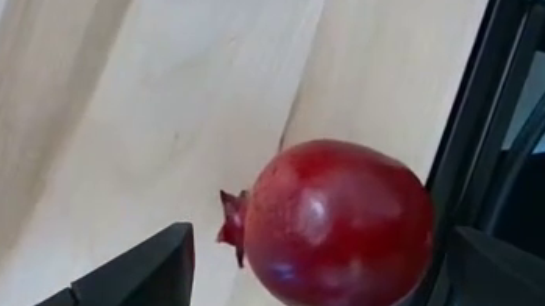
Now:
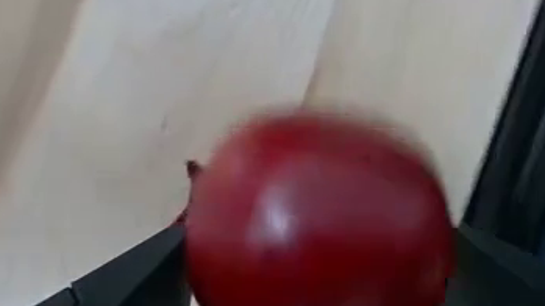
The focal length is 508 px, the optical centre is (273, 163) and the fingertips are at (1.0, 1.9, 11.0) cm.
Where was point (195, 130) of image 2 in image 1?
[201, 139]
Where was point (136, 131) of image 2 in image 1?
[155, 141]
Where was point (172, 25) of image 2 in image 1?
[186, 56]
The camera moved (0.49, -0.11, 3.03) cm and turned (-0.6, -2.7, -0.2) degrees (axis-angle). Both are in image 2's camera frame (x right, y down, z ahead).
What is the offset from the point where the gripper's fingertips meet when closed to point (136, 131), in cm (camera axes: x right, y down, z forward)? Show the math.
Match in image 1: (155, 141)
Lens distortion: small
Corrected for the turn = (155, 141) rotated by (0.6, 2.7, 0.2) degrees = (180, 136)
Disparity in x = 180 − 136 = 44 px
Pixels from centre = 180 − 273 = -93 px
Depth = (focal length × move right − pixels from centre × move ahead) ÷ disparity = (508 × 0.49 − (-93) × 3.03) ÷ 44 = (248.92 − (-281.79)) ÷ 44 = 530.71 ÷ 44 = 12.1 cm
Right of the camera = (x − centre x) × depth ÷ focal length = (136 − 273) × 12.1 ÷ 508 = -3.3 cm
Down from the camera = (y − centre y) × depth ÷ focal length = (131 − 163) × 12.1 ÷ 508 = -0.8 cm
From the fingertips = (right, down, depth) − fingertips = (-3.3, -0.8, 12.1) − (1.0, 1.9, 11.0) = (-4.3, -2.7, 1.1) cm
If I closed now, would that point be between the fingertips? no
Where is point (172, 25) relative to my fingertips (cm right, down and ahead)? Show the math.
Match in image 1: (186, 56)
Lens distortion: small
Corrected for the turn = (186, 56) rotated by (0.6, 2.7, 0.2) degrees = (211, 51)
Disparity in x = 211 − 172 = 39 px
Pixels from centre = 211 − 273 = -62 px
Depth = (focal length × move right − pixels from centre × move ahead) ÷ disparity = (508 × 0.49 − (-62) × 3.03) ÷ 39 = (248.92 − (-187.86)) ÷ 39 = 436.78 ÷ 39 = 11.2 cm
Right of the camera = (x − centre x) × depth ÷ focal length = (172 − 273) × 11.2 ÷ 508 = -2.2 cm
Down from the camera = (y − centre y) × depth ÷ focal length = (25 − 163) × 11.2 ÷ 508 = -3.0 cm
From the fingertips = (right, down, depth) − fingertips = (-2.2, -3.0, 11.2) − (1.0, 1.9, 11.0) = (-3.2, -4.9, 0.2) cm
If I closed now, would that point be between the fingertips? no
